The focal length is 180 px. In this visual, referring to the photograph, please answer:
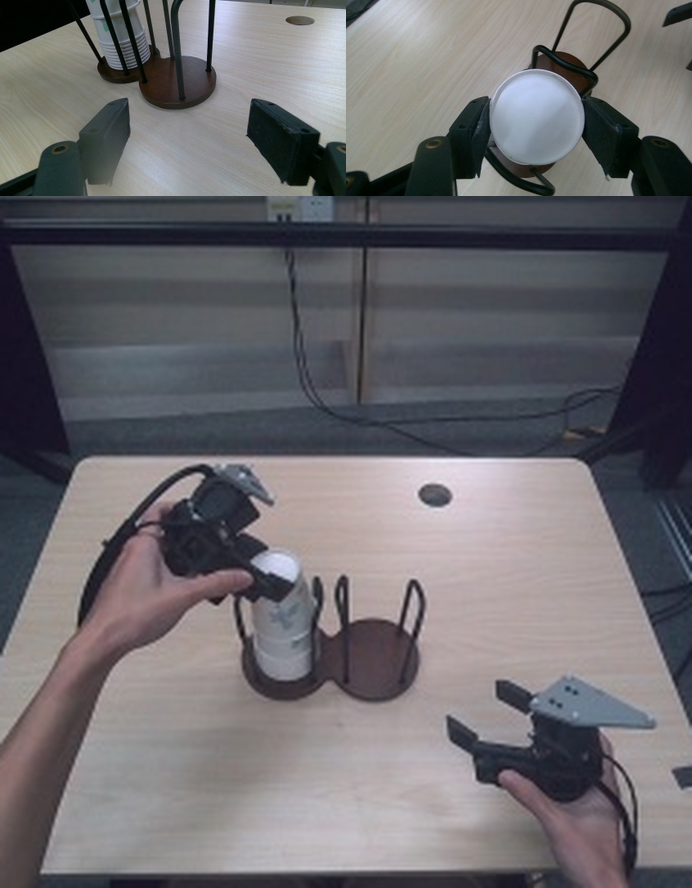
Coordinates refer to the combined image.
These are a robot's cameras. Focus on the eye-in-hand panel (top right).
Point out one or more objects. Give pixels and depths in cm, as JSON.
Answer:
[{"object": "top white cup", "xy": [536, 117], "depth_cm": 9.2}]

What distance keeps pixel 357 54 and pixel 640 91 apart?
47.4cm

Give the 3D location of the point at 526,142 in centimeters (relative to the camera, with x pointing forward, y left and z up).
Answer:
(9.0, -0.3, -2.3)

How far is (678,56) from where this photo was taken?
311 millimetres

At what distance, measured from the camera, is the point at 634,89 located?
0.29 metres

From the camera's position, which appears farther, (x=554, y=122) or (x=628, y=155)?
(x=554, y=122)

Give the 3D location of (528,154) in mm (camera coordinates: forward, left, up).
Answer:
(89, -5, -28)

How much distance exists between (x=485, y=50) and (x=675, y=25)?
35.6 centimetres

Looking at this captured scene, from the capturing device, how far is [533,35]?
316 millimetres

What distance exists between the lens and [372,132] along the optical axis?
25.6 cm

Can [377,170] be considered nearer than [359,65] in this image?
Yes

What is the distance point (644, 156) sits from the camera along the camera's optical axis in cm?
6.2

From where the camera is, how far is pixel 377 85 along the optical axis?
0.914 ft

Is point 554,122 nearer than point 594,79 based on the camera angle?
Yes

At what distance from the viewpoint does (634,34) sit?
0.32 meters

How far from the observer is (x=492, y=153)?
0.12 m

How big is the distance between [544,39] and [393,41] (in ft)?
0.86

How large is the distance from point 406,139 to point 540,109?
244 millimetres
